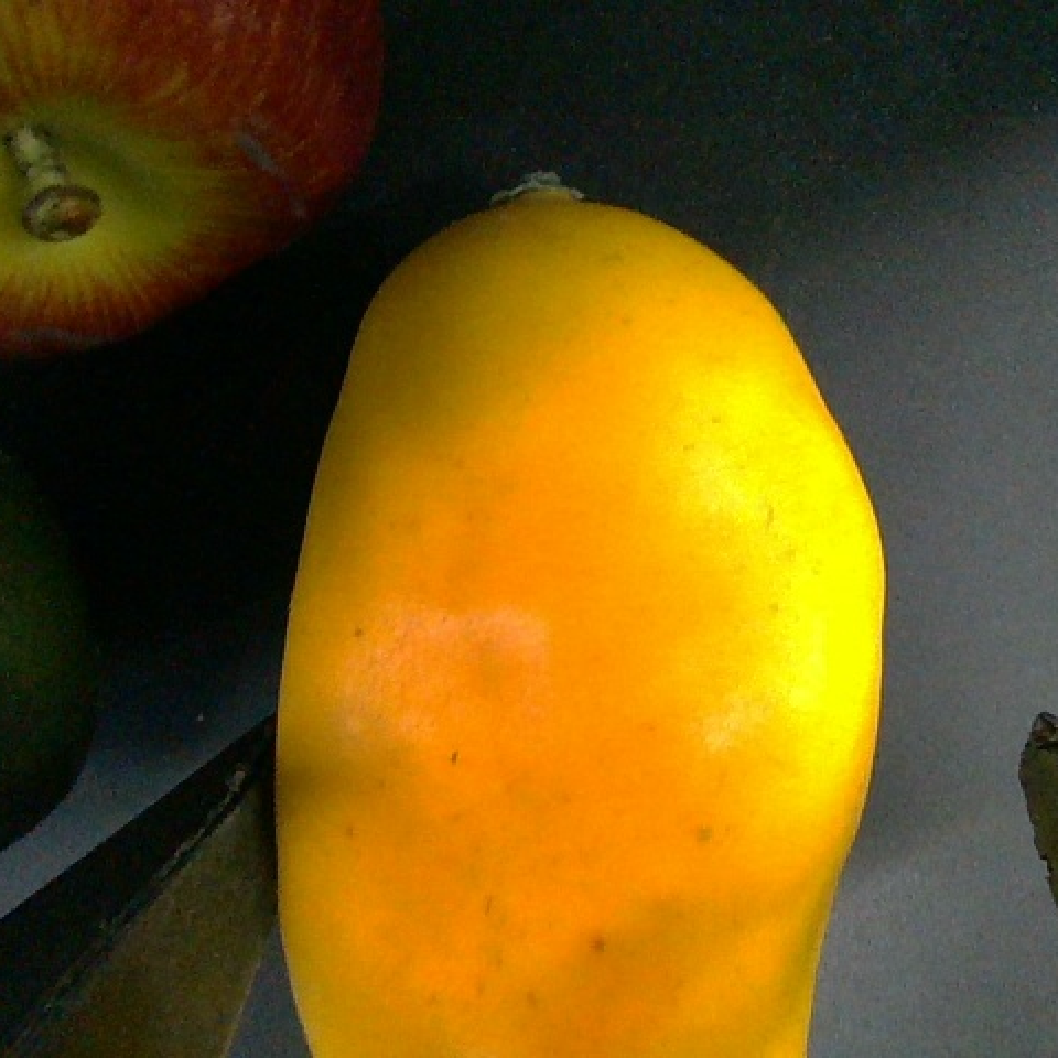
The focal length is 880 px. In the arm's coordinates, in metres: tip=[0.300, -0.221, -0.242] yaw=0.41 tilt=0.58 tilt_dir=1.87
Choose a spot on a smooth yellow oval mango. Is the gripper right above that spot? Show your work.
Smooth yellow oval mango: pixel (574, 662)
Going straight down, the gripper lands at: (640, 736)
Gap right in the image ≈ -0.010 m
Gap up in the image ≈ 0.011 m
Image right, in the arm's axes = (cos(yaw), sin(yaw)) = (cos(0.41), sin(0.41)) = (0.917, 0.399)
Image up, in the arm's axes = (-sin(yaw), cos(yaw)) = (-0.399, 0.917)
Move = gap right * image right + gap up * image up = -0.010 * (0.917, 0.399) + 0.011 * (-0.399, 0.917) = (-0.014, 0.006) m
New position = tip + move = (0.300, -0.221) + (-0.014, 0.006) = (0.286, -0.215) m
Distance to move = sqrt((-0.014)^2 + 0.006^2) = 0.015 m
Lined up (within 0.02 m)? 0.015 < 0.02, so yes
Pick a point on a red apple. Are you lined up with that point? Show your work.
Red apple: pixel (106, 155)
Going straight down, the gripper lands at: (640, 736)
Gap right in the image ≈ -0.054 m
Gap up in the image ≈ 0.057 m
Image right, in the arm's axes = (cos(yaw), sin(yaw)) = (cos(0.41), sin(0.41)) = (0.917, 0.399)
Image up, in the arm's axes = (-sin(yaw), cos(yaw)) = (-0.399, 0.917)
Move = gap right * image right + gap up * image up = -0.054 * (0.917, 0.399) + 0.057 * (-0.399, 0.917) = (-0.072, 0.031) m
New position = tip + move = (0.300, -0.221) + (-0.072, 0.031) = (0.228, -0.190) m
Distance to move = sqrt((-0.072)^2 + 0.031^2) = 0.078 m
Lined up (within 0.02 m)? 0.078 >= 0.02, so no
